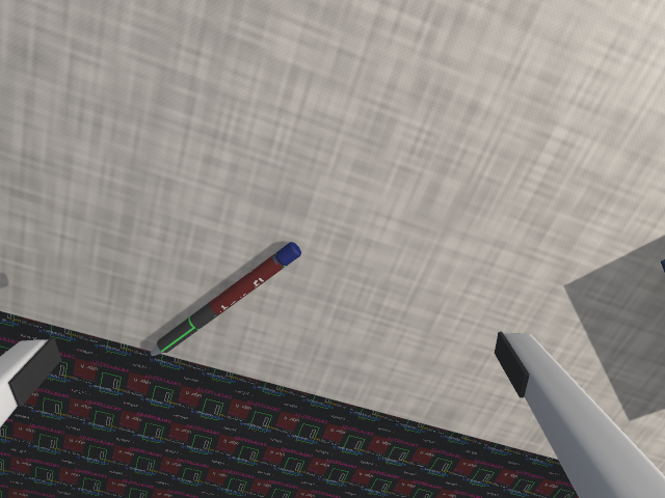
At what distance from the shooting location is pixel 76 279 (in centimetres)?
22.7

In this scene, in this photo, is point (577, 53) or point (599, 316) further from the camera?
point (599, 316)

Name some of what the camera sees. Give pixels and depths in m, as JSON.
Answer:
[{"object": "pen", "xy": [228, 298], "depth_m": 0.223}]

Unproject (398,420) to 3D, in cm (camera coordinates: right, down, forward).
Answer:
(22.7, 59.2, 147.7)

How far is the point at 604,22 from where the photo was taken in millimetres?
181

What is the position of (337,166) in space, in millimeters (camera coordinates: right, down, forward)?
(2, -39, 205)

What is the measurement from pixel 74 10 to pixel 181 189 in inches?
3.28

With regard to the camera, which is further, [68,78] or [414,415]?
[414,415]

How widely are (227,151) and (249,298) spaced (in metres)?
0.08

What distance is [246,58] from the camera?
7.31 inches

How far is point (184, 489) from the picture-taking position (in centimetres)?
160.2

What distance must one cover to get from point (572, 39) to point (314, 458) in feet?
5.28

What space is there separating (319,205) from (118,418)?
61.56 inches

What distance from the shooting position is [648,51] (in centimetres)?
18.6

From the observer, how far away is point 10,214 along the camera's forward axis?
0.21 metres

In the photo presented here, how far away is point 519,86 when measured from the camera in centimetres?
19.1

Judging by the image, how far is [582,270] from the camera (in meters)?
0.23
